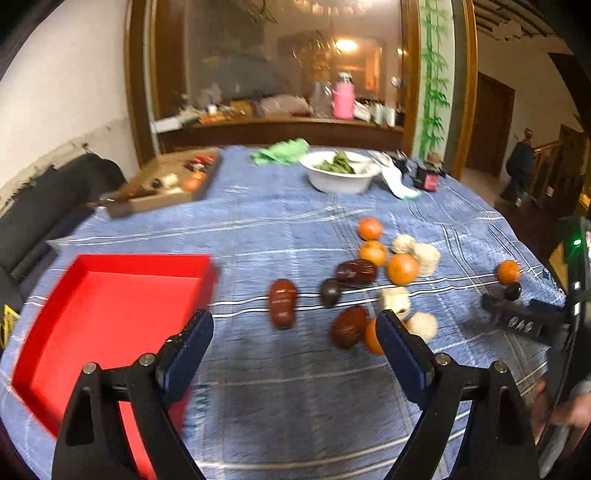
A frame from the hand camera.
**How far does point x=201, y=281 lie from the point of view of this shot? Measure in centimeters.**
Approx. 19.4 cm

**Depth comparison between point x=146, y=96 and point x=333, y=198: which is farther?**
Point x=146, y=96

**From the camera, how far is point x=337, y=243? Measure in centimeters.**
Approx. 28.7 cm

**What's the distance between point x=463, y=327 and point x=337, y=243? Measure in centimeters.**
Approx. 18.5 cm

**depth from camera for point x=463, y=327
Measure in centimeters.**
Approx. 17.6 cm

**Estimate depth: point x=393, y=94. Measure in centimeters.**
Approx. 75.4 cm

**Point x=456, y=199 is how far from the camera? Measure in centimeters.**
Approx. 38.6 cm

